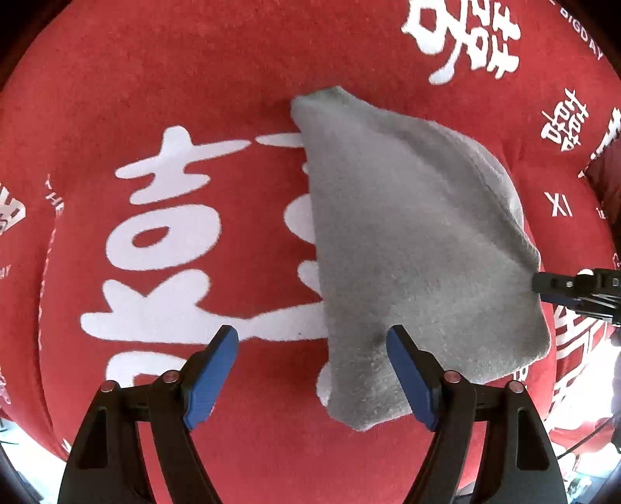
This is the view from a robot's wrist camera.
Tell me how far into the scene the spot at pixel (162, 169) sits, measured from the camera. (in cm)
From the lens, the spot at pixel (162, 169) is about 21.4 cm away.

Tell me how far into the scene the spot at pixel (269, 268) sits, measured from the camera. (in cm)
From the lens, the spot at pixel (269, 268) is about 18.5 cm away.

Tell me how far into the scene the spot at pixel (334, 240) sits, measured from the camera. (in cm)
From the lens, the spot at pixel (334, 240) is about 15.3 cm away.

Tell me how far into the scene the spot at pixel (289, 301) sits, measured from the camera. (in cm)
From the lens, the spot at pixel (289, 301) is about 17.7 cm away.

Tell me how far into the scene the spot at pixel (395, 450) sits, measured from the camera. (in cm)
From the lens, the spot at pixel (395, 450) is about 14.0 cm away.

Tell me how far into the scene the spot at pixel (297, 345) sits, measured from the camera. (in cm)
From the lens, the spot at pixel (297, 345) is about 16.7 cm away.

